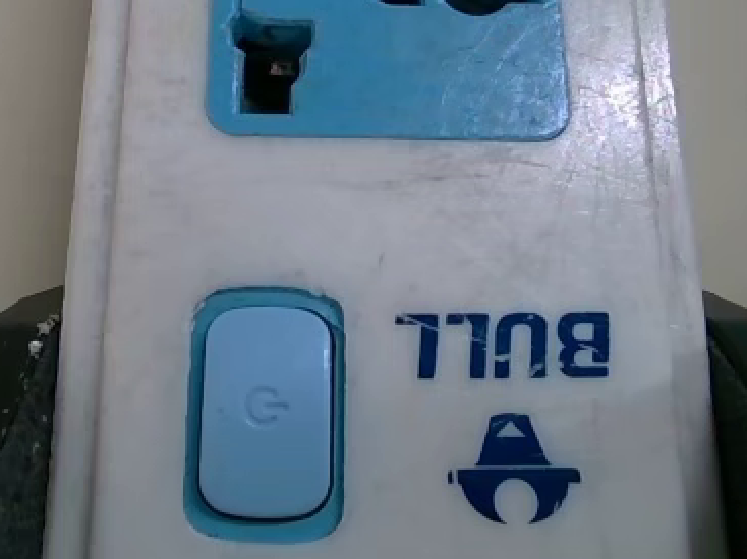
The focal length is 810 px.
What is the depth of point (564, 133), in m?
0.077
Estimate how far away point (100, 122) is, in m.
0.078
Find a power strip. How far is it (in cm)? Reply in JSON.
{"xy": [381, 257], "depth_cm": 7.5}
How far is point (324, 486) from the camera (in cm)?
6.9
